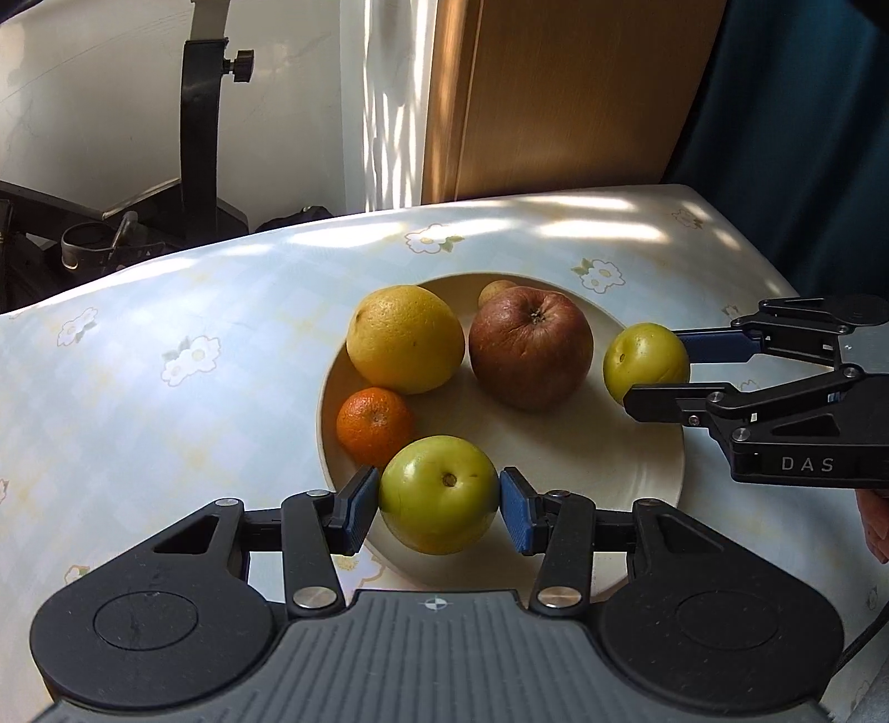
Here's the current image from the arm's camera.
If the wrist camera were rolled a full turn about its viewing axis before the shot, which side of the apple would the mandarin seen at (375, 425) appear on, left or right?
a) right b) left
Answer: b) left
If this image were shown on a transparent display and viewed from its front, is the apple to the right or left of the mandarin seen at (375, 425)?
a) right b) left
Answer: a) right
